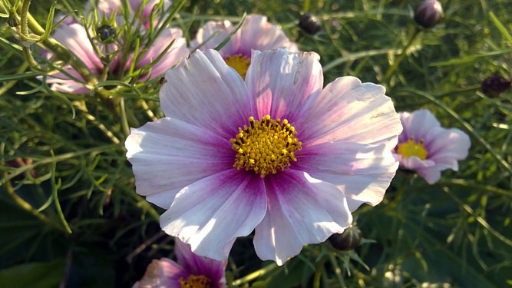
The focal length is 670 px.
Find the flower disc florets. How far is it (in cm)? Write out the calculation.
Position in the image: (265, 146)
Edge pixels: (236, 153), (295, 137)
Apparent size = sqrt((295 - 236)^2 + (153 - 137)^2) = 61 px
Real size ≈ 1.8 cm
Distance = focal length * real size / apparent size = 670 * 1.8 / 61 = 19.8 cm
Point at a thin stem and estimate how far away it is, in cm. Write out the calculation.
Position in the image: (401, 56)
Edge pixels: (383, 82), (419, 28)
Apparent size = sqrt((419 - 383)^2 + (82 - 28)^2) = 65 px
Real size ≈ 2.7 cm
Distance = focal length * real size / apparent size = 670 * 2.7 / 65 = 27.8 cm
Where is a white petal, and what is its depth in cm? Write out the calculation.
Position in the image: (174, 157)
Edge pixels: (132, 165), (230, 147)
Apparent size = sqrt((230 - 132)^2 + (165 - 147)^2) = 100 px
Real size ≈ 2.7 cm
Distance = focal length * real size / apparent size = 670 * 2.7 / 100 = 18.1 cm
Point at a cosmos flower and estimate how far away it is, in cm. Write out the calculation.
Position in the image: (263, 153)
Edge pixels: (132, 164), (397, 137)
Apparent size = sqrt((397 - 132)^2 + (164 - 137)^2) = 266 px
Real size ≈ 7.4 cm
Distance = focal length * real size / apparent size = 670 * 7.4 / 266 = 18.6 cm
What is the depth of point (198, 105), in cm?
19.0
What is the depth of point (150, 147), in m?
0.179
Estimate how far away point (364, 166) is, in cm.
18.2
